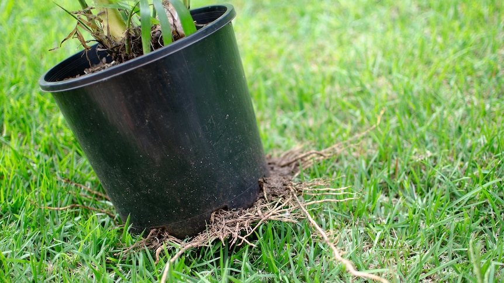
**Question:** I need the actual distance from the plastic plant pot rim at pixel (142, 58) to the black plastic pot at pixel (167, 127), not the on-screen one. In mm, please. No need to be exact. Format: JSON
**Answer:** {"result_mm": 86}

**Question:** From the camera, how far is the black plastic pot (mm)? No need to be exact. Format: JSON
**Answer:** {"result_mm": 631}

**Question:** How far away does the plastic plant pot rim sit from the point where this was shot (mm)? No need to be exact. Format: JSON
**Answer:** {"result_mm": 596}

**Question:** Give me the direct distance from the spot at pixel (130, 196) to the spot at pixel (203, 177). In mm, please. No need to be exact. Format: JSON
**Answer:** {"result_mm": 98}

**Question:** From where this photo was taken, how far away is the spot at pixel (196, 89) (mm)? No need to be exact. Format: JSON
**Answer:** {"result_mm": 632}

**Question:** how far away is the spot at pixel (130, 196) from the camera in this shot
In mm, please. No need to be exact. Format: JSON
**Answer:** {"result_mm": 683}

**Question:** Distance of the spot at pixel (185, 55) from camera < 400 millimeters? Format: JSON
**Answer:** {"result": false}

